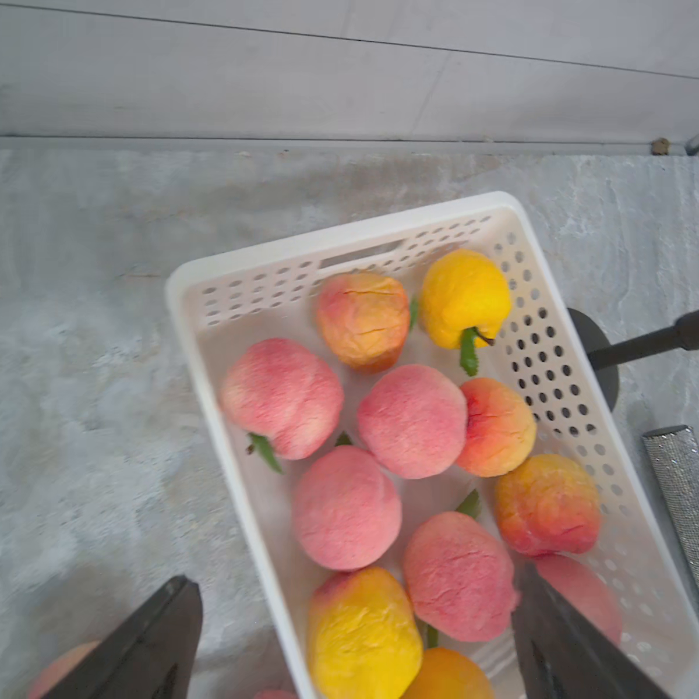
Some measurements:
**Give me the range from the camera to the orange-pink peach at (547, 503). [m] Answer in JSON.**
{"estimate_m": 0.265}

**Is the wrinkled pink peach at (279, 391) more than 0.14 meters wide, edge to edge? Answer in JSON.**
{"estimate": false}

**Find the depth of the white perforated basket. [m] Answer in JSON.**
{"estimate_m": 0.244}

